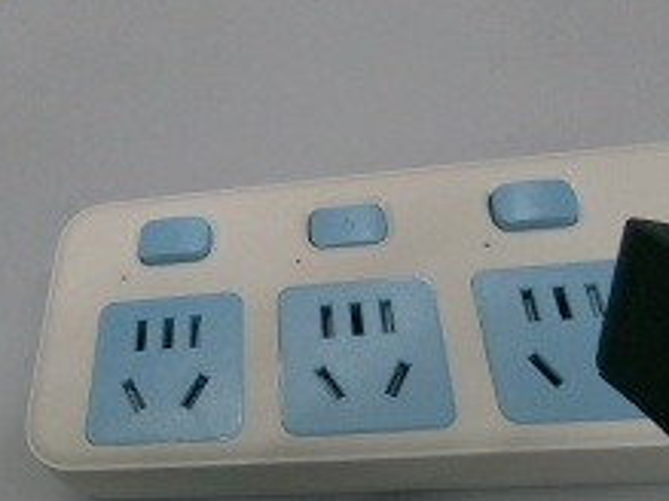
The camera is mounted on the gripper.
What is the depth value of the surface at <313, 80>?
Depth: 22.7 centimetres.
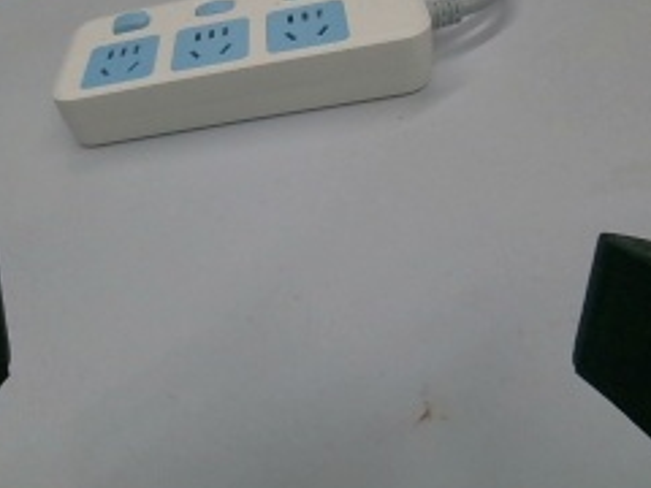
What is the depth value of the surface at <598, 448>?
Depth: 15.9 centimetres.
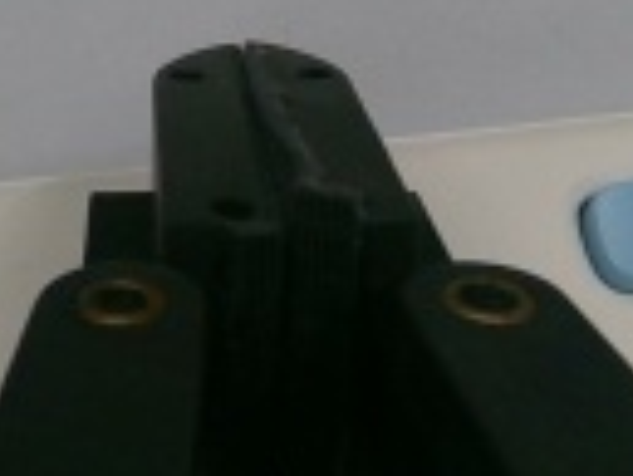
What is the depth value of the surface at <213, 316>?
Depth: 8.0 centimetres.
